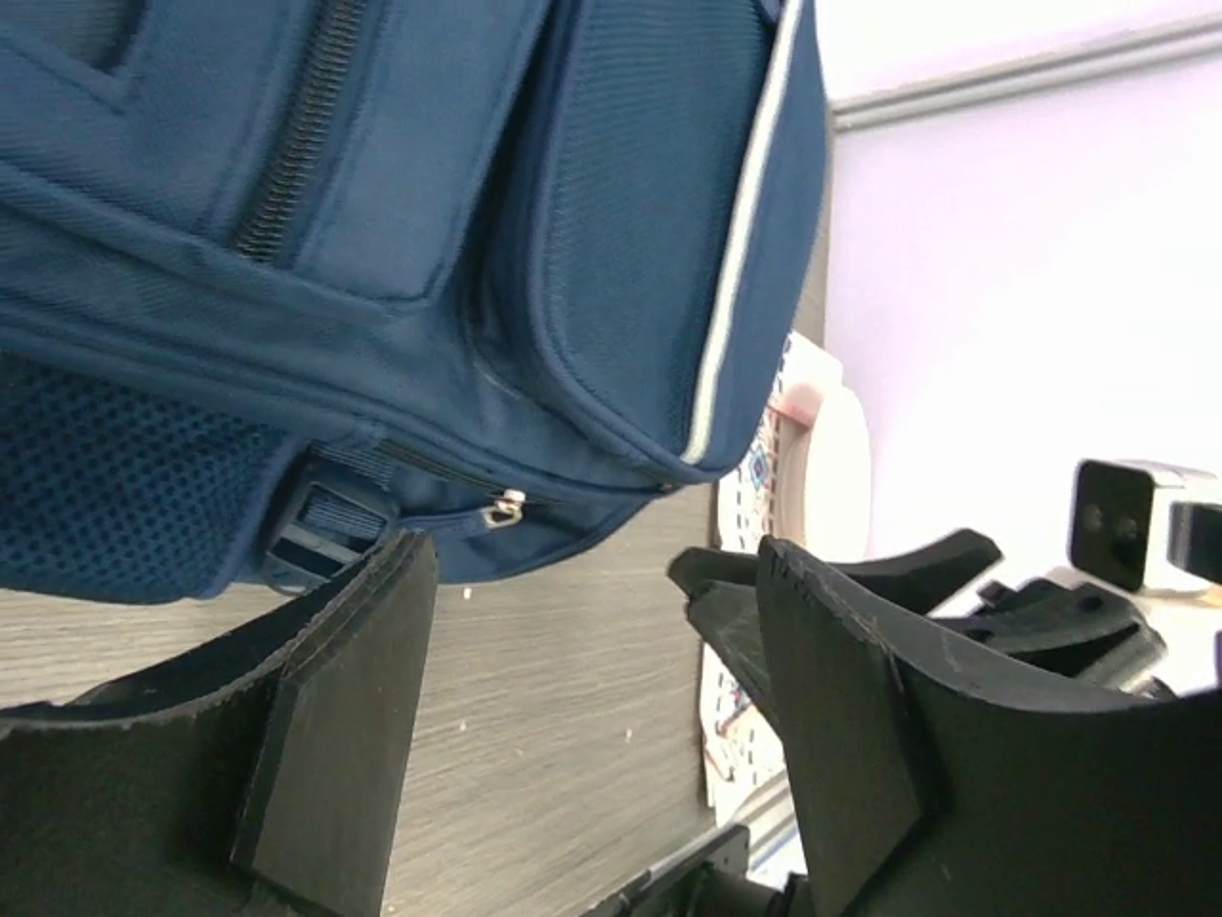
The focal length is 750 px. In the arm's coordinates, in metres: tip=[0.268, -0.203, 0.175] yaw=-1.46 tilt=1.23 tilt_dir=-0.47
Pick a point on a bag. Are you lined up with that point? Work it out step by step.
Bag: pixel (382, 230)
Going straight down, the gripper lands at: (283, 536)
Offset right in the picture ≈ -0.025 m (measured parallel to the ground, though from here the point appears right of the landing spot)
Offset up in the picture ≈ 0.064 m
Picture right, in the arm's axes = (cos(yaw), sin(yaw)) = (cos(-1.46), sin(-1.46)) = (0.111, -0.994)
Picture up, in the arm's axes = (-sin(yaw), cos(yaw)) = (0.994, 0.111)
Move = offset right × picture right + offset up × picture up = -0.025 × (0.111, -0.994) + 0.064 × (0.994, 0.111) = (0.061, 0.032) m
New position = tip + move = (0.268, -0.203) + (0.061, 0.032) = (0.329, -0.171) m
Distance to move = √(0.061² + 0.032²) = 0.069 m
Lined up (within 0.02 m)? 0.069 ≥ 0.02, so no
